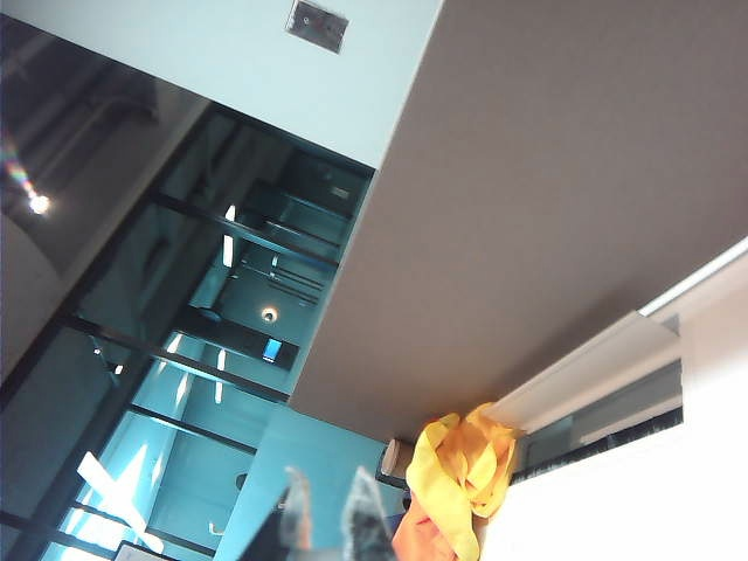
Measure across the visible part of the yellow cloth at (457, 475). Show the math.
Actual size ≈ 19.7 cm
Endpoints: (439, 530), (483, 404)
Size in pixels = sqrt((483 - 439)^2 + (530 - 404)^2) = 133 px
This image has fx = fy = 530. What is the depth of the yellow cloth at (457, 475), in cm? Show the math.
Distance from the camera = focal length * actual size / size in pixels = 530 * 19.7 / 133 = 78.5 cm
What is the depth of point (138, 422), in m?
4.95
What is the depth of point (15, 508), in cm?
369.5
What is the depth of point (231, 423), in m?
4.98
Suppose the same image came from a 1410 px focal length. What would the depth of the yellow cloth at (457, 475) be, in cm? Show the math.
Distance from the camera = focal length * actual size / size in pixels = 1410 * 19.7 / 133 = 208.8 cm
